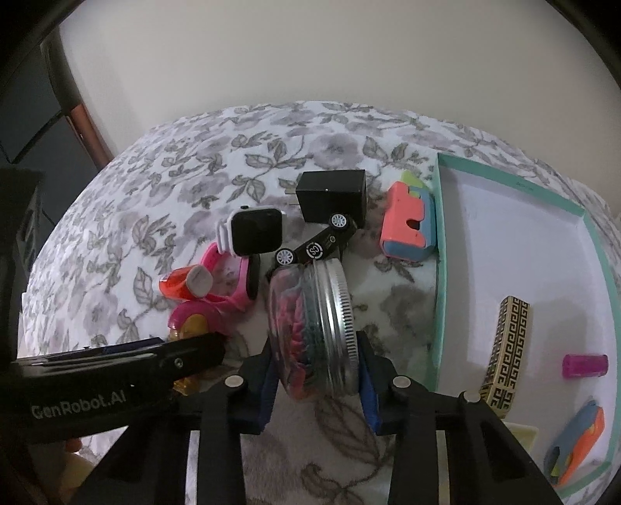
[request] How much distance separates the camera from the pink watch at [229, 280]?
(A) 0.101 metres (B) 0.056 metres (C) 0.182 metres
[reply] C
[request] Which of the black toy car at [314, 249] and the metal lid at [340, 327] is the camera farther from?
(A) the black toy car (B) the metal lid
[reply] A
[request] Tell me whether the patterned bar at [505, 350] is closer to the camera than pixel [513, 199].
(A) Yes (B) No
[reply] A
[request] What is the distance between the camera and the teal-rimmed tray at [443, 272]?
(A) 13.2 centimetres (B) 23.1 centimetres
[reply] A
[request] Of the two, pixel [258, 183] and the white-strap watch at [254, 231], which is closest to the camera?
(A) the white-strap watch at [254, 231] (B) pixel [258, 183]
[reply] A
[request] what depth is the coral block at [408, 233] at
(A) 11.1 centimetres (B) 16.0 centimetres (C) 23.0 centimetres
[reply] B
